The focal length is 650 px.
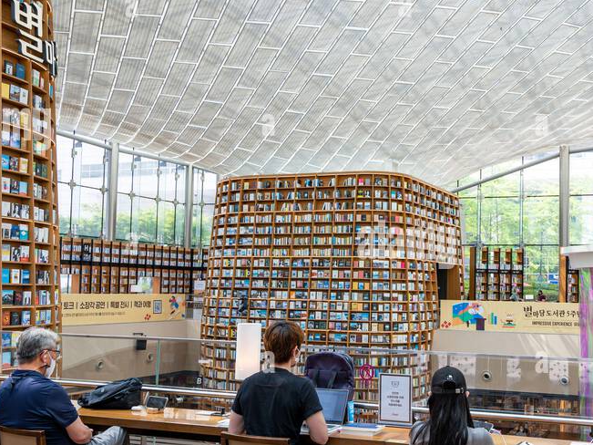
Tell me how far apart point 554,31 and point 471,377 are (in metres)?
8.72

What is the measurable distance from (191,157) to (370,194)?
7.57 meters

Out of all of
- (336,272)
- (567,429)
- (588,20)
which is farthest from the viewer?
(336,272)

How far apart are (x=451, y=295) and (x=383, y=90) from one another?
633cm

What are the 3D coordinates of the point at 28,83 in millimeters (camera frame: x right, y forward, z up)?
(-2622, 7218, 1357)

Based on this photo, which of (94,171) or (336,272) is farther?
(94,171)

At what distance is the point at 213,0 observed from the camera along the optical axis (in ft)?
35.4

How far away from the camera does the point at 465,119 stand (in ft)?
51.3

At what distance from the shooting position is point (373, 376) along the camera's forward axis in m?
4.21

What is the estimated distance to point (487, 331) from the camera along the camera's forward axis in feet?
42.8

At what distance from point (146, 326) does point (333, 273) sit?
4.44 m

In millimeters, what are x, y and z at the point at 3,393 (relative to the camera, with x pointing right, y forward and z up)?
(-1359, 3256, -818)

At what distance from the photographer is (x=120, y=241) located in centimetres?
1820

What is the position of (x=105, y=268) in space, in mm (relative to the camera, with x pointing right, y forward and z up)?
(-4738, 17398, -1229)

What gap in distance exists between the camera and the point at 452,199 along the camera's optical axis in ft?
52.7

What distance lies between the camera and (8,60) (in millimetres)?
7162

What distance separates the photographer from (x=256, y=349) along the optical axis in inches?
161

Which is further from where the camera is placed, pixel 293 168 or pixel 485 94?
pixel 293 168

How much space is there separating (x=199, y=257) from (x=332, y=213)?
25.3 ft

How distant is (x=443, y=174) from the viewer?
19.8m

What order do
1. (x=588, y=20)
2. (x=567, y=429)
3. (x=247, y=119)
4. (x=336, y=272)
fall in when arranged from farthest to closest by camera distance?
(x=247, y=119) → (x=336, y=272) → (x=588, y=20) → (x=567, y=429)

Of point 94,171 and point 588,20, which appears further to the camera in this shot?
point 94,171

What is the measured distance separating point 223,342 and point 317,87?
9729mm
